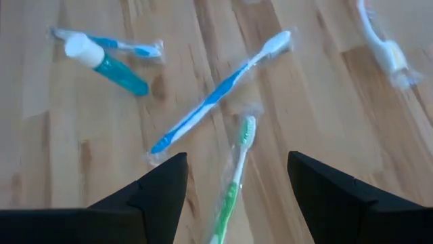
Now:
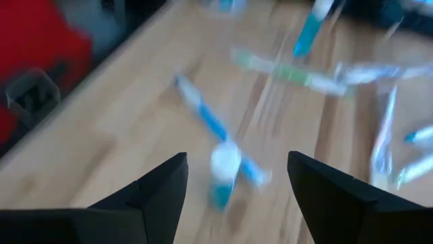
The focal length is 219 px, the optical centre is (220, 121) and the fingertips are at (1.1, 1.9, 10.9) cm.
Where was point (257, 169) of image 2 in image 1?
[147, 46]
